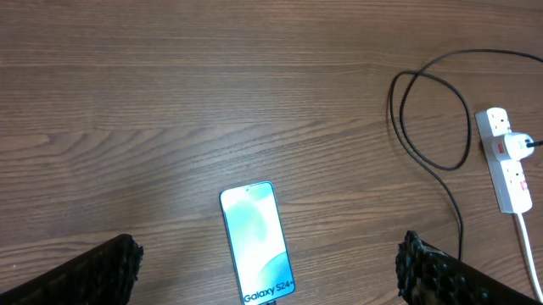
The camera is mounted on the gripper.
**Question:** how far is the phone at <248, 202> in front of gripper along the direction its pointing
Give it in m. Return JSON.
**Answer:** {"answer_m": 0.241}

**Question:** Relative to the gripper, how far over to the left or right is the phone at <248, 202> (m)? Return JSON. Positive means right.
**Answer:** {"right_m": -0.033}

